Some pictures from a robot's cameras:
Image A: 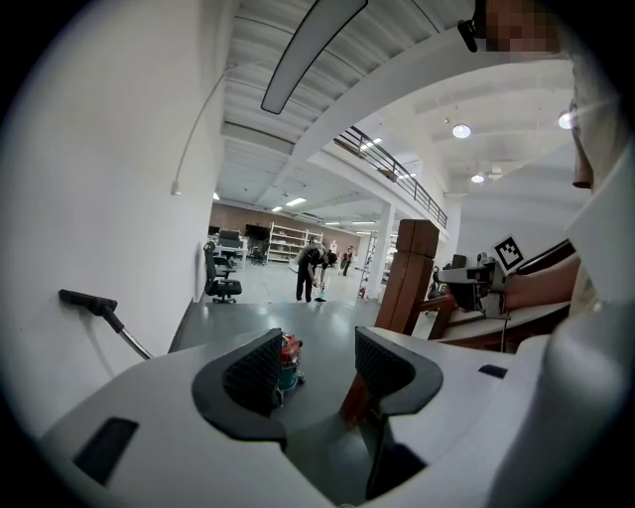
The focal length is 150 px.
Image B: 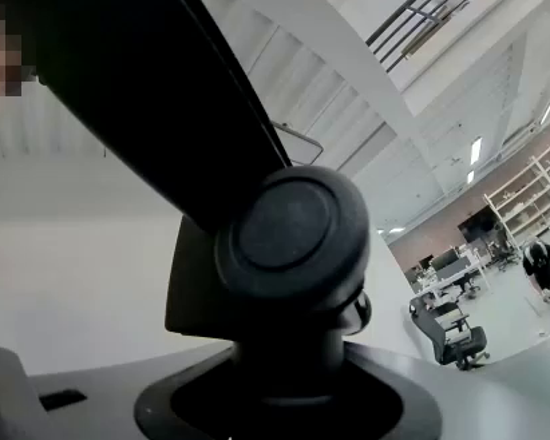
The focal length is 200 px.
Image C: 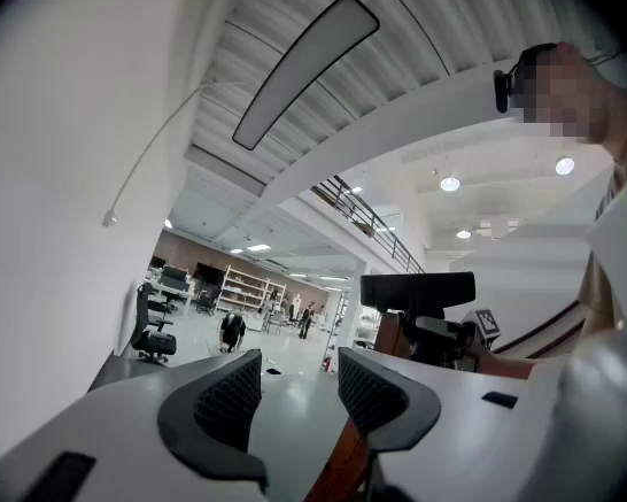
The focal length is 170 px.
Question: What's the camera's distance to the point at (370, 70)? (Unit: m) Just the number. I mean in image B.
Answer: 1.094

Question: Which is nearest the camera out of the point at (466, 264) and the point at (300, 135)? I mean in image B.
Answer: point at (300, 135)

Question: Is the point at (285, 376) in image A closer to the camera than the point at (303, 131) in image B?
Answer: Yes.

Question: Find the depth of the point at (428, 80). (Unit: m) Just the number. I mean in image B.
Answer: 1.388

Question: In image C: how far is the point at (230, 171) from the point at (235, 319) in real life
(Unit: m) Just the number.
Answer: 2.390

